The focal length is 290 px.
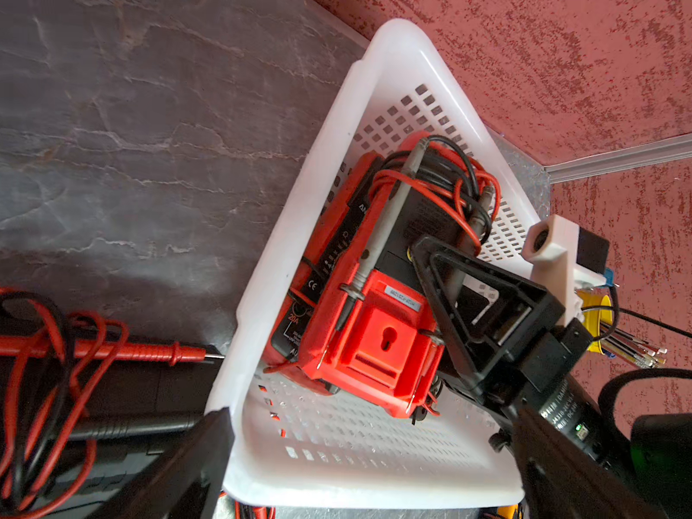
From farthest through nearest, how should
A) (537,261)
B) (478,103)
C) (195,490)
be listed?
(478,103)
(537,261)
(195,490)

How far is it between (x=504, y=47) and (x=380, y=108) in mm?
214

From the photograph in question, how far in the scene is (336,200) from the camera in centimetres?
23.8

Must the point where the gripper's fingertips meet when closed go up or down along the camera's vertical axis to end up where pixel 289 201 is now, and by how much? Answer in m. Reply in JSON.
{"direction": "up", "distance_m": 0.075}

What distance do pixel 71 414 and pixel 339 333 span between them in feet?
0.37

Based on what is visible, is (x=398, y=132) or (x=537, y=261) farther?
(x=398, y=132)

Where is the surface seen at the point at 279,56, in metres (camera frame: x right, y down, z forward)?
(-0.054, -0.157, 0.245)

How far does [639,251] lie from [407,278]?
0.65 metres

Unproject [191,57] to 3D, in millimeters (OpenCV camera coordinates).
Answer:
(-104, -129, 208)

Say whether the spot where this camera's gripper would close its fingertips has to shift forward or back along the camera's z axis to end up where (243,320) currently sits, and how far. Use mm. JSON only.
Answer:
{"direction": "forward", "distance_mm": 28}

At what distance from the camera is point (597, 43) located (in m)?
0.30

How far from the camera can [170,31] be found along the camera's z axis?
0.20 metres

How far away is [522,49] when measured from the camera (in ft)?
1.05

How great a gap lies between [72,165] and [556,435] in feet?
0.81

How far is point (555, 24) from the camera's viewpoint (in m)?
0.28

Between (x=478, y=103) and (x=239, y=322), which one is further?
(x=478, y=103)

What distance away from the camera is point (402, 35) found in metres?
0.18

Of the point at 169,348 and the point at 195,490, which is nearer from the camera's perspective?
the point at 195,490

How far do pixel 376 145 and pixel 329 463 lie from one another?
230 millimetres

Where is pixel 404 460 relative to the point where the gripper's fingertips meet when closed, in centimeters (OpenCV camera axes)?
(3.4, 8.4, 11.1)

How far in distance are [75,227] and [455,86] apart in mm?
256

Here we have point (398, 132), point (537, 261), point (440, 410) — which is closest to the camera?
point (537, 261)

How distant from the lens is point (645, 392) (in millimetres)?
520

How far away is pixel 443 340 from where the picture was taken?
17.7cm

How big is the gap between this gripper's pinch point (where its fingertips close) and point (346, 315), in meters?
0.08

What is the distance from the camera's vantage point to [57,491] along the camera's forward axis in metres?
0.12

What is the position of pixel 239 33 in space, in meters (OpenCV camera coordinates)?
(-0.079, -0.160, 0.226)
